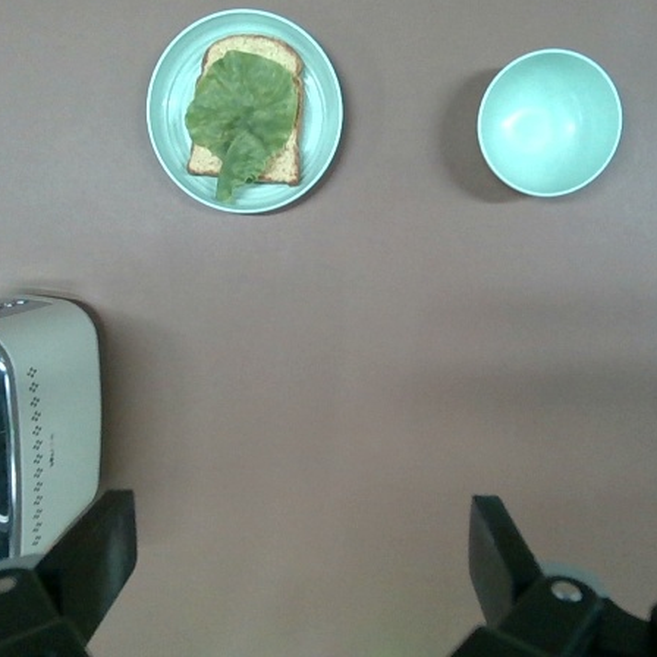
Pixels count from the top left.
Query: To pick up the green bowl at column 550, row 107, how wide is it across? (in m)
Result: 0.134 m, roughly.
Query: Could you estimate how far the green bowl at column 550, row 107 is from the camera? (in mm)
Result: Approximately 569 mm.
